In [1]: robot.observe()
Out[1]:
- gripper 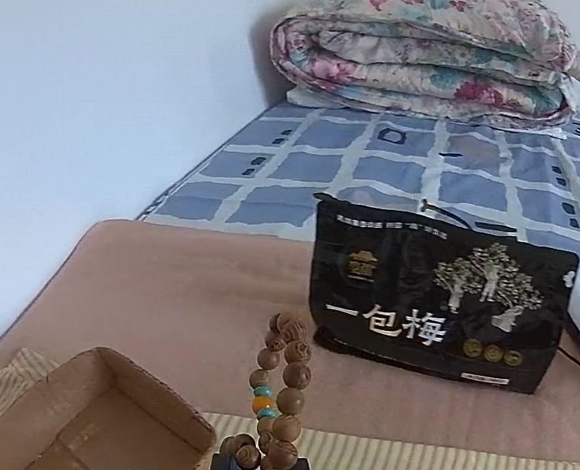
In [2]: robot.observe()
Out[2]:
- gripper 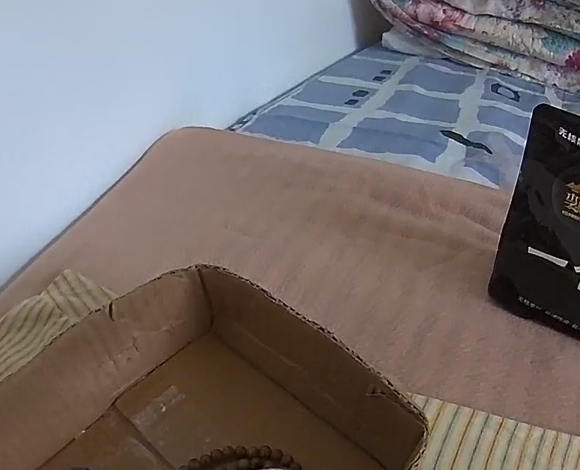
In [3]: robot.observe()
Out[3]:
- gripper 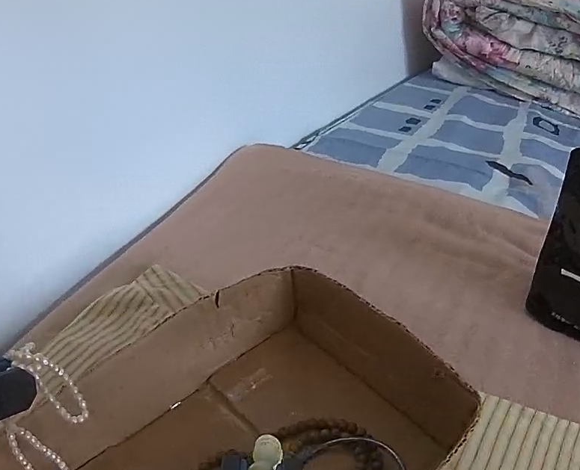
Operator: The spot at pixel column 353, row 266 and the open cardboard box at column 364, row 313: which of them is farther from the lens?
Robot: the spot at pixel column 353, row 266
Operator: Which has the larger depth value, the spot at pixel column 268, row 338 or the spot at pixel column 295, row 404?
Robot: the spot at pixel column 268, row 338
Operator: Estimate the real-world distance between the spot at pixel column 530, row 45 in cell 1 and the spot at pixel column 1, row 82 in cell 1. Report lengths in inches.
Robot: 37.7 inches
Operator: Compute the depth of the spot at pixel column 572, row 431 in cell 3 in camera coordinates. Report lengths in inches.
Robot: 10.2 inches
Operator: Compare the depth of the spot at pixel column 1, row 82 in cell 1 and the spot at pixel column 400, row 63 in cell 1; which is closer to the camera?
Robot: the spot at pixel column 1, row 82 in cell 1
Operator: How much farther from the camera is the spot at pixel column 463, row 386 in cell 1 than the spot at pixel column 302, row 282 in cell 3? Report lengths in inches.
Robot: 3.4 inches
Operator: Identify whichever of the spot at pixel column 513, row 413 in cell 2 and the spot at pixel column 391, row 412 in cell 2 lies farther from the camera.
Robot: the spot at pixel column 513, row 413 in cell 2
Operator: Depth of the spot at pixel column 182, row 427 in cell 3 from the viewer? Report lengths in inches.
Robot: 10.9 inches
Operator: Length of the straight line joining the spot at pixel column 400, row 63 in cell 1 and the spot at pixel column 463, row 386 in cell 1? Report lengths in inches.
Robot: 32.7 inches
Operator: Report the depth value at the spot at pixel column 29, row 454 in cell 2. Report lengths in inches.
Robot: 8.3 inches
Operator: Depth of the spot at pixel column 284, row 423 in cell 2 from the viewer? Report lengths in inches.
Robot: 9.4 inches
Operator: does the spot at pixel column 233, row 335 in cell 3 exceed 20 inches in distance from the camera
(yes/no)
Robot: no
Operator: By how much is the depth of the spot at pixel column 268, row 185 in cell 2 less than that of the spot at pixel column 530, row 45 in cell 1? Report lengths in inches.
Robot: 15.0 inches
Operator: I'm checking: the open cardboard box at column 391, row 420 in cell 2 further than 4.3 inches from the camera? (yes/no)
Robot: yes
